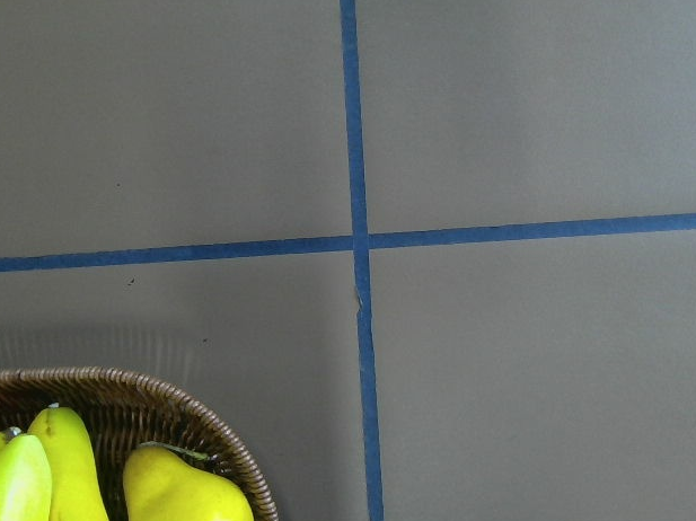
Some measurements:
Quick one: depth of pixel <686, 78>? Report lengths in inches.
12.9 inches or so.
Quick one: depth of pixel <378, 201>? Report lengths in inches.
13.5 inches or so.
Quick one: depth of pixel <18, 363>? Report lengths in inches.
14.3 inches or so.
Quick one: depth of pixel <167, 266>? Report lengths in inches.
14.0 inches or so.
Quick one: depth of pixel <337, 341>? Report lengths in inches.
13.6 inches or so.
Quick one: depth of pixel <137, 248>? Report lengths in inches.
14.1 inches or so.
